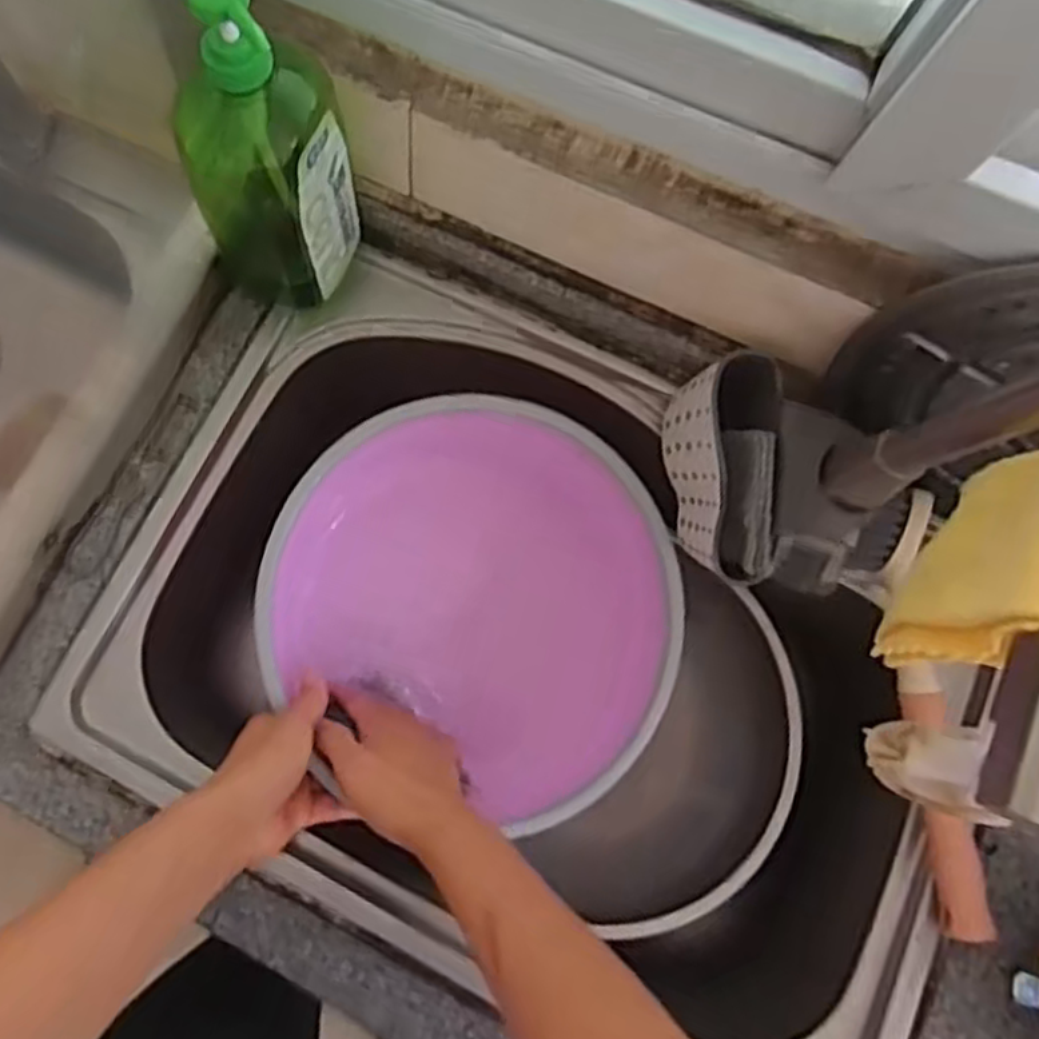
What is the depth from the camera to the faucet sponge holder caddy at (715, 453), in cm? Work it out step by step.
Opposite edges: (743, 352), (730, 581)
Physical size across the view: about 15.5 cm
Size in pixels = sqrt((743 - 730)^2 + (581 - 352)^2) = 229 px
Focal length: about 890 px
Depth = focal length * physical size / size in pixels = 890 * 15.5 / 229 = 60.2 cm
